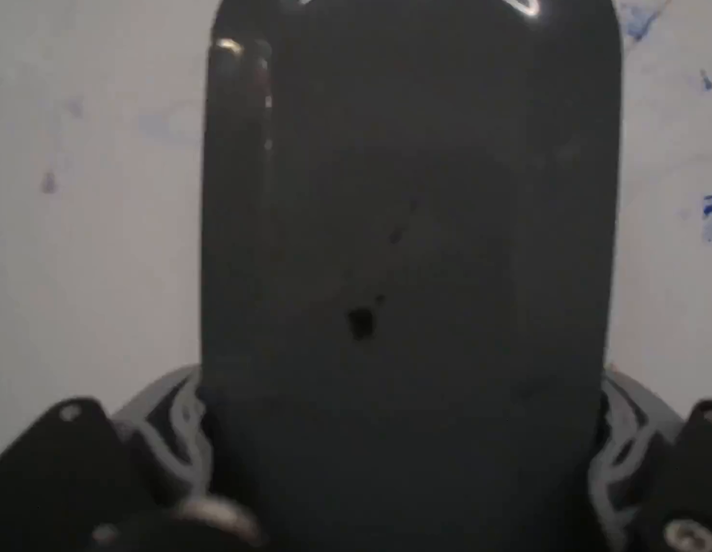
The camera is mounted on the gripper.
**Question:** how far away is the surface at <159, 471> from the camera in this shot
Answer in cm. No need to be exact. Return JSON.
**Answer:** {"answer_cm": 8}

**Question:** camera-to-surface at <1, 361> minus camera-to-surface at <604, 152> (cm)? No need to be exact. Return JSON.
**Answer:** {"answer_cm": 15}

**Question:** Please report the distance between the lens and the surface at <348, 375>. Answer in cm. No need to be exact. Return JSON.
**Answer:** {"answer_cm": 9}

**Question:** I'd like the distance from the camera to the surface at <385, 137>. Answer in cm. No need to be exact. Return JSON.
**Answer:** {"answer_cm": 8}

